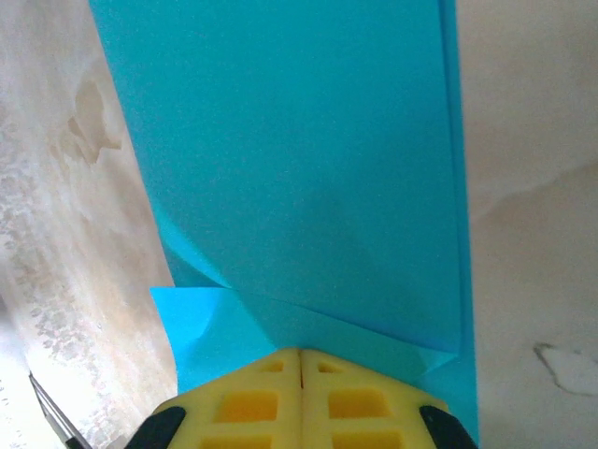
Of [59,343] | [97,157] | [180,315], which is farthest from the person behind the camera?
[59,343]

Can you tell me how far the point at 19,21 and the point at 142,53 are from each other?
103 mm

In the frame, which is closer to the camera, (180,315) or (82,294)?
(180,315)

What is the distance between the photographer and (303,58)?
0.218ft

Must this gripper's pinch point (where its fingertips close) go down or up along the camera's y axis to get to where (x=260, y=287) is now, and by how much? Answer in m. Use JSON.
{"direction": "up", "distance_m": 0.020}

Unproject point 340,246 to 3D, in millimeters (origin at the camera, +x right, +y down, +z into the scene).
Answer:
(8, 4, 74)

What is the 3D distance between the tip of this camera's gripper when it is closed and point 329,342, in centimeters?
1.5

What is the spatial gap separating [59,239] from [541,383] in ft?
0.809

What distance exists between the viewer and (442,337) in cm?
6.4

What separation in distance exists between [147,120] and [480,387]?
0.352 feet

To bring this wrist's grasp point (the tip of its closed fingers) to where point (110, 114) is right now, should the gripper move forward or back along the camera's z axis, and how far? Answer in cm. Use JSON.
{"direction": "forward", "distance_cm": 3.2}

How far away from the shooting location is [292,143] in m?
0.074

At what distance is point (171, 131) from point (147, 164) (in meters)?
0.022

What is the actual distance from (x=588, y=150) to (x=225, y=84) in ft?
0.222

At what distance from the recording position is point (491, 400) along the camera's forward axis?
62 millimetres

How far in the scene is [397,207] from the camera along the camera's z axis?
63 mm

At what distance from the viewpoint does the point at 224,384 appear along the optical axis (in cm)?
7.1

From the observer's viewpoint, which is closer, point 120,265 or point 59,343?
point 120,265

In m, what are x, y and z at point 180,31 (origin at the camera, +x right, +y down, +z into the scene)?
(-0.028, -0.047, 0.087)

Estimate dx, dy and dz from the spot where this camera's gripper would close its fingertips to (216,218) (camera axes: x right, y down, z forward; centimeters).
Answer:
(-2.3, -3.8, 0.6)

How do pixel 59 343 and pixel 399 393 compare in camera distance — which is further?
pixel 59 343

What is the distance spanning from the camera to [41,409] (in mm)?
612

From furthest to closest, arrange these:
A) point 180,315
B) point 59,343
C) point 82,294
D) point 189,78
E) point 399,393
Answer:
1. point 59,343
2. point 82,294
3. point 180,315
4. point 189,78
5. point 399,393

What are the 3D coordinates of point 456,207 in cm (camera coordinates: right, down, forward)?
(2.4, -0.3, 5.7)

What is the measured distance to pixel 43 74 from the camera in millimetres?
156

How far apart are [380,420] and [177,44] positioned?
9.2 centimetres

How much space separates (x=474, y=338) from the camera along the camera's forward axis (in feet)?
0.200
